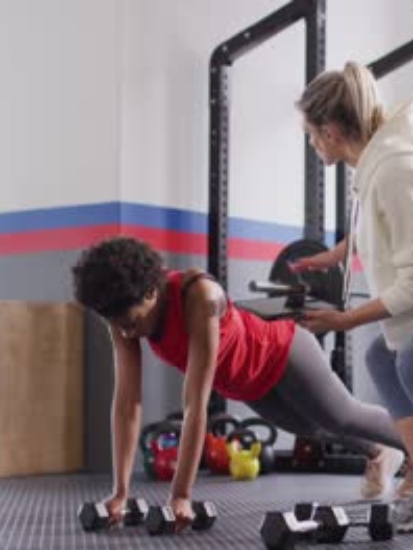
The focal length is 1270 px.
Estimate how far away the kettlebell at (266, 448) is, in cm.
550.8
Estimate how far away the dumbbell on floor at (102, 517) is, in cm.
322.5
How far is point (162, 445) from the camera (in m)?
5.258
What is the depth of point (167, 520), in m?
3.093
